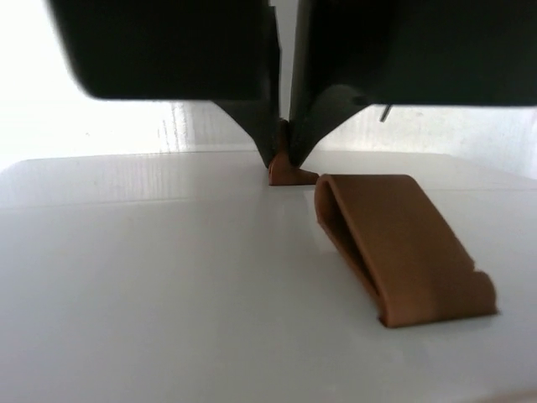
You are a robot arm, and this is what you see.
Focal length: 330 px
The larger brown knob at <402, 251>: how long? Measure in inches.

1.3 inches

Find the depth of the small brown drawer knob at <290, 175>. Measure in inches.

4.9 inches

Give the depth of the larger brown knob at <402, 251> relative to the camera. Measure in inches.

2.3 inches

